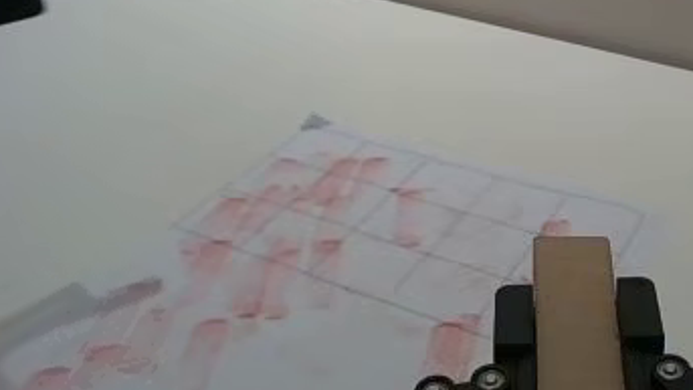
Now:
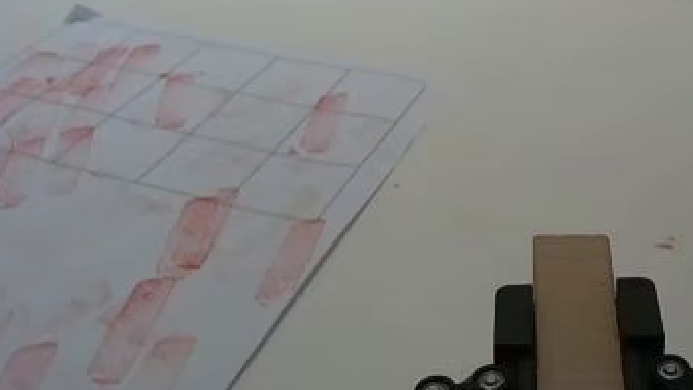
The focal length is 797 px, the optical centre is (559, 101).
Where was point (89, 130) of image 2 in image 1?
[337, 243]
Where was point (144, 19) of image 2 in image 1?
[370, 129]
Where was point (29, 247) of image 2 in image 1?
[299, 362]
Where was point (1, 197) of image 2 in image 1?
[268, 307]
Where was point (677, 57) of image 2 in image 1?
out of view
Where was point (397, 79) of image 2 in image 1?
[613, 209]
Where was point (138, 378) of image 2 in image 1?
out of view
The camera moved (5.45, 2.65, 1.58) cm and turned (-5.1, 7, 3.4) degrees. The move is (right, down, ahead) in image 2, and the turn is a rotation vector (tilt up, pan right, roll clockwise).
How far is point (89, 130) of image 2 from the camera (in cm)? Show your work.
In image 1: (337, 243)
Lens distortion: small
Without the rotation = (337, 243) rotated by (5.1, -7, -3.4) degrees = (239, 191)
Disparity in x = 239 − 89 = 150 px
Pixels from centre = 239 − 559 = -320 px
Depth = (focal length × move right − pixels from centre × move ahead) ÷ disparity = (797 × 5.45 − (-320) × 1.58) ÷ 150 = (4343.65 − (-505.6)) ÷ 150 = 4849.25 ÷ 150 = 32.3 cm
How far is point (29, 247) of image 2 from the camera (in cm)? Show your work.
In image 1: (299, 362)
Lens distortion: too large to triangulate
Estimated depth ≈ 26.3 cm
